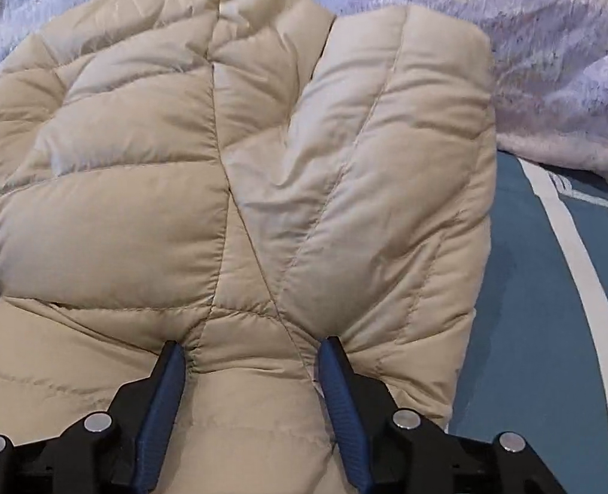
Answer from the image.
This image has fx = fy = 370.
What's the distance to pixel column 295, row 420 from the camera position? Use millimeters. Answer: About 97mm.
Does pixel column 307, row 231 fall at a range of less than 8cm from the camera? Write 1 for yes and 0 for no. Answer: 0
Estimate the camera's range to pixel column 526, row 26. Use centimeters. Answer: About 23.0cm.
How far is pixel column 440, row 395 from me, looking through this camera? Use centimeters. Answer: About 10.5cm.
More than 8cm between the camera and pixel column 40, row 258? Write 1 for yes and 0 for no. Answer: 1
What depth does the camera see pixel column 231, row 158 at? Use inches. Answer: About 4.9in.
